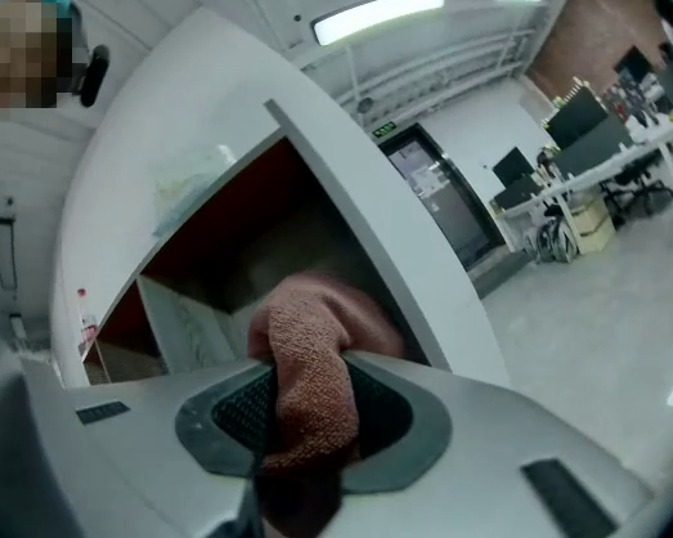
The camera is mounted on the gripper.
How much more depth does the surface at x=420, y=164 have than the surface at x=184, y=148?

2591 mm

From the camera, how far is the shelf at pixel x=282, y=197?

221 mm

I want to know how far the shelf at pixel x=282, y=197 is from the surface at x=420, y=164.

3456 mm

Give me the depth of the surface at x=255, y=393.

75 mm

Which lies at a shorter distance from the camera: the surface at x=295, y=416 or the surface at x=165, y=198?

the surface at x=295, y=416

